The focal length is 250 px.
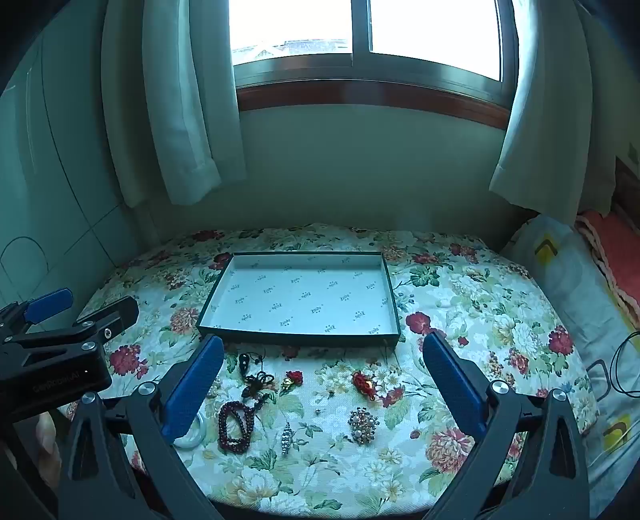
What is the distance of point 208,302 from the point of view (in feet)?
1.355

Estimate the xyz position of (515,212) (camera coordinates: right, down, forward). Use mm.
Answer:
(688, -198, 663)

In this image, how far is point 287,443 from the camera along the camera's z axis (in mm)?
251

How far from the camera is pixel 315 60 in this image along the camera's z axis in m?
0.550

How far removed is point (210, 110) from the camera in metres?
0.452

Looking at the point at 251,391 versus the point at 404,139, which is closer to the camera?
the point at 251,391

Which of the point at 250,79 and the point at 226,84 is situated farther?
the point at 250,79

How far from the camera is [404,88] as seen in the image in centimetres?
48.9

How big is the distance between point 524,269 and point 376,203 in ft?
1.556

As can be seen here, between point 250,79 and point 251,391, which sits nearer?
point 251,391

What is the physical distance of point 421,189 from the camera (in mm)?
665

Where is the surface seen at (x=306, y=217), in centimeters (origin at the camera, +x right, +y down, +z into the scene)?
(-5.0, -15.5, 74.2)

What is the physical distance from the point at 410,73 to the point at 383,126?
22.7 centimetres

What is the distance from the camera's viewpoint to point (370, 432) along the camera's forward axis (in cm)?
25.8

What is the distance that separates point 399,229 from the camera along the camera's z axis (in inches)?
29.54

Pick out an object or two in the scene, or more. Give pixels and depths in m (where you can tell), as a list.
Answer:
- dark corded pendant (256, 376): 0.331 m
- white bangle (188, 439)
- small red charm (290, 381): 0.322 m
- dark red bead bracelet (236, 426)
- silver brooch (285, 438): 0.256 m
- black cable (624, 368)

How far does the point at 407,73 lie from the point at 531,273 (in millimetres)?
698

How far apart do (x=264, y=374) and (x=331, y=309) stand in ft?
0.540
